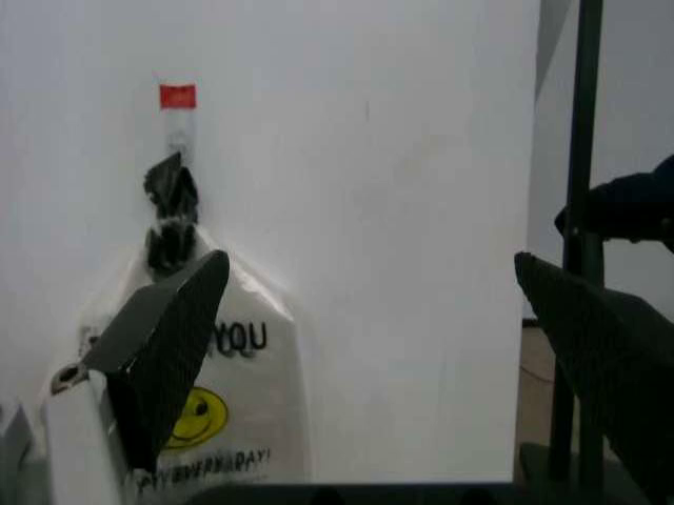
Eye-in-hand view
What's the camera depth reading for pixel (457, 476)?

0.514 metres.

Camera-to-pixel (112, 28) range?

Somewhere near 0.460 metres.

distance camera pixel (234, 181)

Estimated at 0.476 metres.

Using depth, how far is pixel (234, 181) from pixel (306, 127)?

Best guess: 0.116 metres.

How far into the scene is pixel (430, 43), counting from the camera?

The camera is 0.477 metres from pixel (430, 43).

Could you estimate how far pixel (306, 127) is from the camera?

I'd estimate 0.476 metres.

